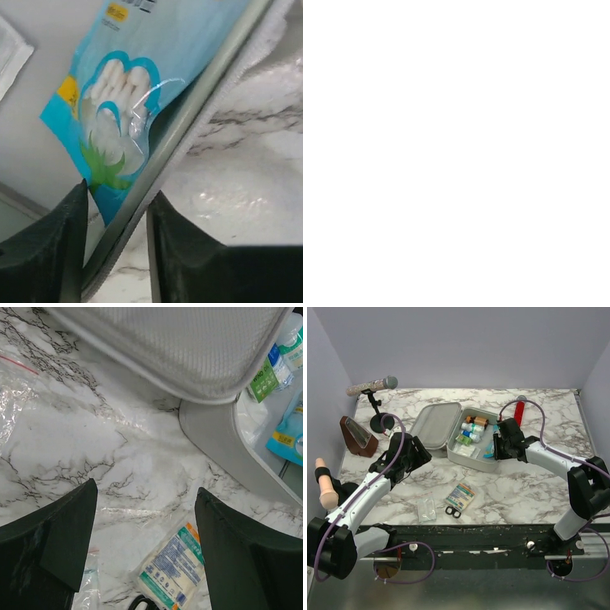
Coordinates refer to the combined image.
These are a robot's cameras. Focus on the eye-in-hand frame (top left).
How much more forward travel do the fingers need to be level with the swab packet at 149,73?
1.6 cm
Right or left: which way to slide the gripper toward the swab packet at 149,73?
right
